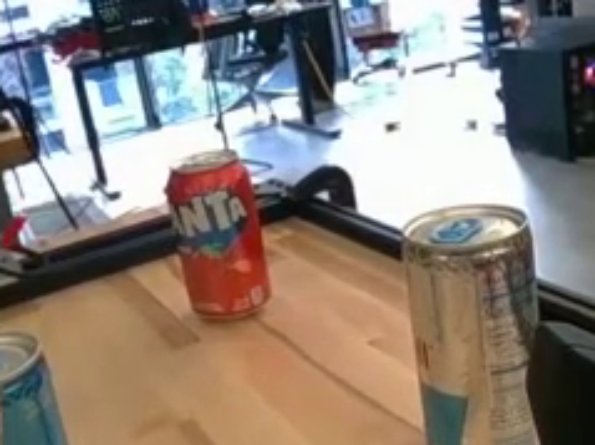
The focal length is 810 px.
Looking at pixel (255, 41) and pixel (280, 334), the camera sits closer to pixel (280, 334).
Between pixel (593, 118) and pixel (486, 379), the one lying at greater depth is pixel (593, 118).
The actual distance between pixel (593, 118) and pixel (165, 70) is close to 2.0 m.
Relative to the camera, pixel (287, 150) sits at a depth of 4.0 m.
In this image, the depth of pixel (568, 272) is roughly 2.6 m.
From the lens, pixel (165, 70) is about 4.2 m away.
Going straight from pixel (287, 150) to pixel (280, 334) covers 3.4 m.
